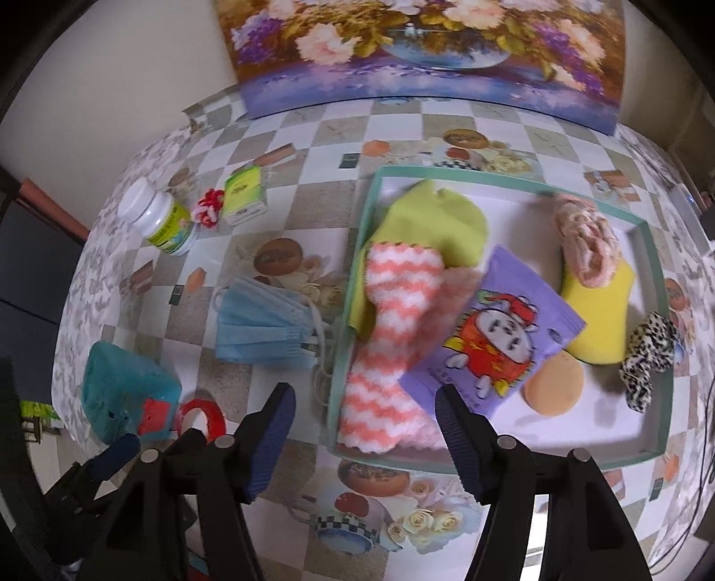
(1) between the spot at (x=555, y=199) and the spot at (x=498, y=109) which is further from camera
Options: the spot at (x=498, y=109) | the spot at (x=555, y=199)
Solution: the spot at (x=498, y=109)
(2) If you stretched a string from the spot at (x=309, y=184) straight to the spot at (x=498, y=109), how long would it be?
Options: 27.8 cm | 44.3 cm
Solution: 27.8 cm
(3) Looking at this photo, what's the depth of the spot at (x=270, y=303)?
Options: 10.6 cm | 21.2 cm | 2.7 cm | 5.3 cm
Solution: 21.2 cm
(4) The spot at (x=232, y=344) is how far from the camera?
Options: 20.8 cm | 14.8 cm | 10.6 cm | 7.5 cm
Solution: 20.8 cm
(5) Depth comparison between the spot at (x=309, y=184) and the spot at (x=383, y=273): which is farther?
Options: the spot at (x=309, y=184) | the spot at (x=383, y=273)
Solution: the spot at (x=309, y=184)
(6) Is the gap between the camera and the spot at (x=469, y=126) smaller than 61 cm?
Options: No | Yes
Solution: Yes
